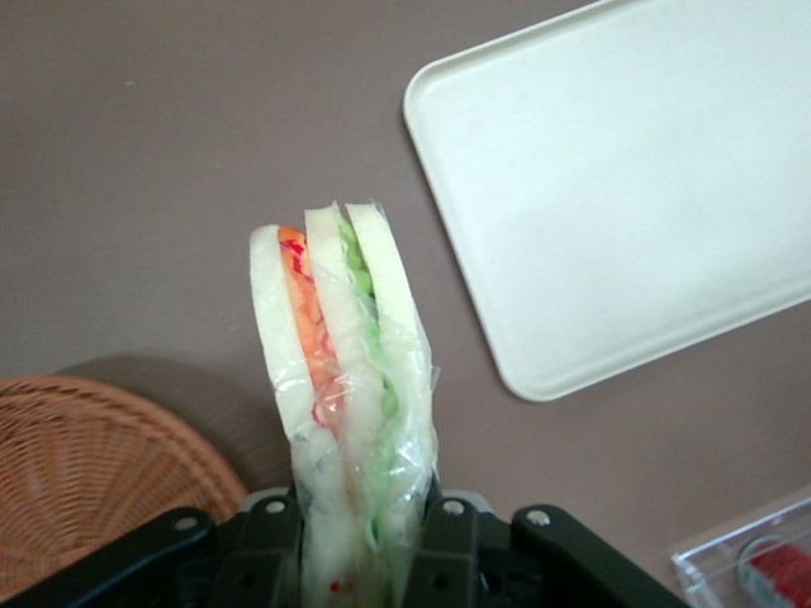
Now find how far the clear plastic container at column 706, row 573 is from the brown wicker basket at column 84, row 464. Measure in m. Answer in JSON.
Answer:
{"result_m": 0.486}
